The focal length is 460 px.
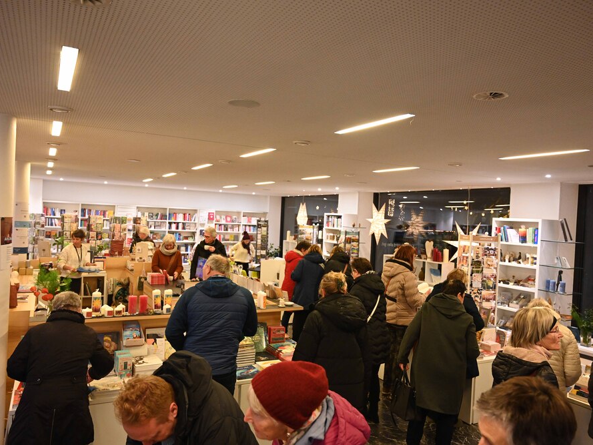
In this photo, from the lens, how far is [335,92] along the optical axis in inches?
123

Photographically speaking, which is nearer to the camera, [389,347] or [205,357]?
[205,357]

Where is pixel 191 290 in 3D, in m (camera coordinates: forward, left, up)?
(3.36, 0.77, -0.49)

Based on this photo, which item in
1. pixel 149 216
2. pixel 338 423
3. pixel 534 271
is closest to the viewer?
pixel 338 423

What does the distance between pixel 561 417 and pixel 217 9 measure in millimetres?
1976

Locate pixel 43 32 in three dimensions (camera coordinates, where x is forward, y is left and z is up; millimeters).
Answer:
(2300, 1261, 946)

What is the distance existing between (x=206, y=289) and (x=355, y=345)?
1219 mm

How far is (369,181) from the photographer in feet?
31.7

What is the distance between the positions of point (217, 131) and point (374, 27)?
2947 millimetres

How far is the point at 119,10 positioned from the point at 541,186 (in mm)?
8130

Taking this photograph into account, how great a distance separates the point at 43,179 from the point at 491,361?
45.3ft

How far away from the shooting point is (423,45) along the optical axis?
2.25m

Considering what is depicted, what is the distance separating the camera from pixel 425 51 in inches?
91.5

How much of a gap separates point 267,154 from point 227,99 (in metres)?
2.85

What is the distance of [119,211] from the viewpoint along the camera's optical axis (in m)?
15.4

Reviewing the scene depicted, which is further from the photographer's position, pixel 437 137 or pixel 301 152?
pixel 301 152

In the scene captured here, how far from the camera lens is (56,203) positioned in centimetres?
1467

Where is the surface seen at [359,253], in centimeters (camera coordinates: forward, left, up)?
(1273, -173, -85)

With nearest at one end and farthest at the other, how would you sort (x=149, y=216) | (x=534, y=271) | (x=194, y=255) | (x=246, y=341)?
(x=246, y=341) → (x=194, y=255) → (x=534, y=271) → (x=149, y=216)

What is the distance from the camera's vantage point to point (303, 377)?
62.4 inches

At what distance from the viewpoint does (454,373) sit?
362 cm

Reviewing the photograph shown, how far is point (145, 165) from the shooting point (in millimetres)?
8373

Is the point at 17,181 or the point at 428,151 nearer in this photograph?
the point at 428,151
